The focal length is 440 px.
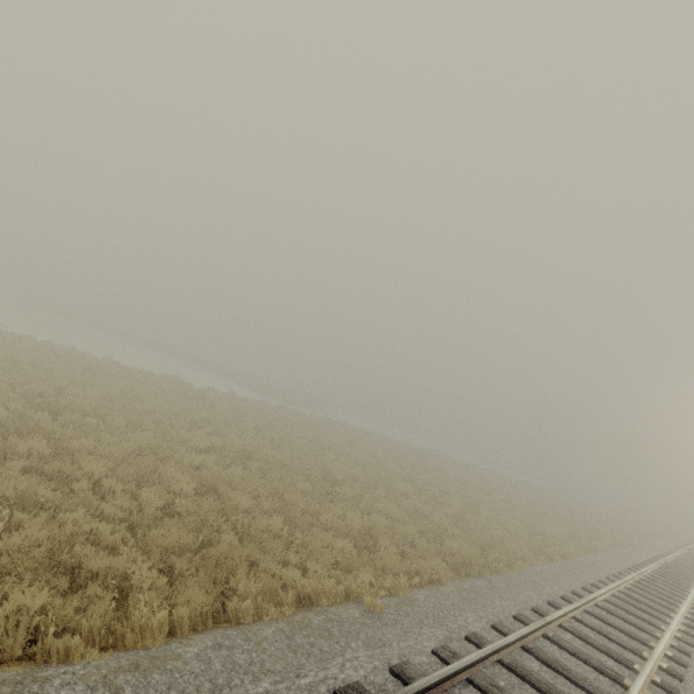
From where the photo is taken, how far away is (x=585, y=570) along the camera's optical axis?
15.5 metres

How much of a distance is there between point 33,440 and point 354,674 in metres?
8.37

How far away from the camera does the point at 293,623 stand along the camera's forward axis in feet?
18.8

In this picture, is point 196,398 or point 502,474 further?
point 502,474

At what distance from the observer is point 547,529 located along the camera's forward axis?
840 inches

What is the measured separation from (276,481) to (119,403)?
23.9 feet

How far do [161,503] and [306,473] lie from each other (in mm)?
7047

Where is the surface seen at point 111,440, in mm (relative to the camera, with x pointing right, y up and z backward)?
(-6422, -2606, -11329)

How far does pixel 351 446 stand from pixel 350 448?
6.21 feet

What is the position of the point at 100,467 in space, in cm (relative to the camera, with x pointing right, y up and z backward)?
(-510, -254, -855)

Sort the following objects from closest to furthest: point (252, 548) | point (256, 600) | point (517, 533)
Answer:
point (256, 600) < point (252, 548) < point (517, 533)

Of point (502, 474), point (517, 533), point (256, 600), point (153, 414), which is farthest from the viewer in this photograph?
point (502, 474)

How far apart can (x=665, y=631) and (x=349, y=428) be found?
30115 millimetres

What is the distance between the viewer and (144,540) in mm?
6931

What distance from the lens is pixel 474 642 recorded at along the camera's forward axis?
6.67m

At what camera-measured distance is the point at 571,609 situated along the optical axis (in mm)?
9444

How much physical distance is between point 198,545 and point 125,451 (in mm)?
3711

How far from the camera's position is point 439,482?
2456 cm

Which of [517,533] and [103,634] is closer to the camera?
[103,634]
